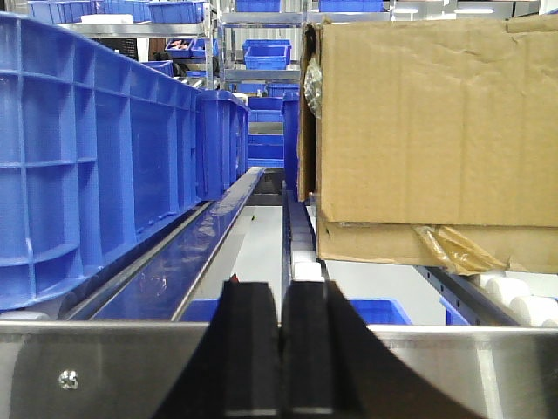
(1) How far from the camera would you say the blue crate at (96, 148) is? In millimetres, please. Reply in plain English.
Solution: 298 millimetres, roughly.
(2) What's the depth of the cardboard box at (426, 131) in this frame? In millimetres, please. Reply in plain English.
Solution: Around 331 millimetres.
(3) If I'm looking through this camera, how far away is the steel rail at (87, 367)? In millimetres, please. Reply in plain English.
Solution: 214 millimetres or so.
